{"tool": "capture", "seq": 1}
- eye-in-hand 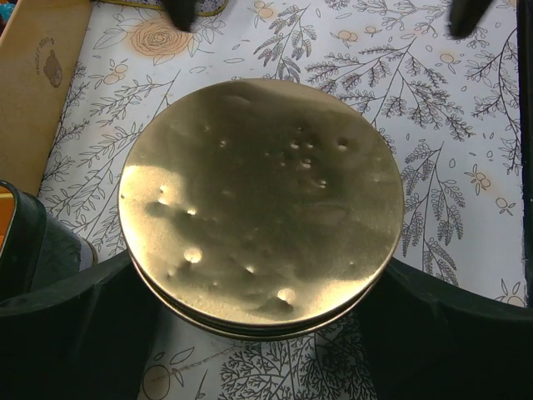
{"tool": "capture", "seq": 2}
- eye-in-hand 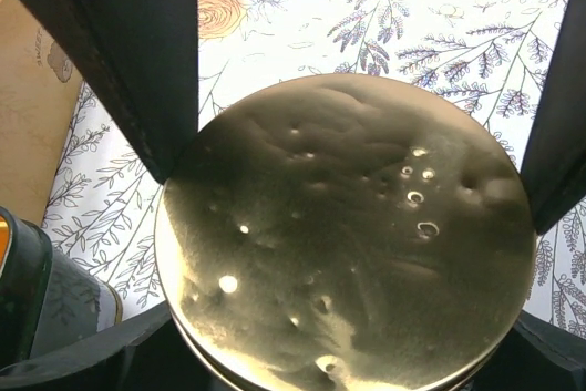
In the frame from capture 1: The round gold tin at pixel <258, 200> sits 90mm from the camera.
